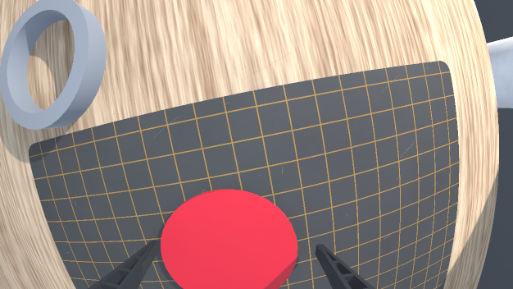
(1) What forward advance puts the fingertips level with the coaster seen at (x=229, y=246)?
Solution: 0.3 inches
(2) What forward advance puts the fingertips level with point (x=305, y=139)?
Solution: 0.4 inches
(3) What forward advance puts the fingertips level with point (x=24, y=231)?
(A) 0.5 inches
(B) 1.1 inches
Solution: A
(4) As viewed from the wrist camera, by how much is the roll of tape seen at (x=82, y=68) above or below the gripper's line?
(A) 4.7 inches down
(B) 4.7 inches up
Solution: B
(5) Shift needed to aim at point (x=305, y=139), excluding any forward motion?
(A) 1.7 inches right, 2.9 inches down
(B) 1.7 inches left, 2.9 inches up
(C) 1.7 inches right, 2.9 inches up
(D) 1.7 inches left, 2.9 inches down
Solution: C
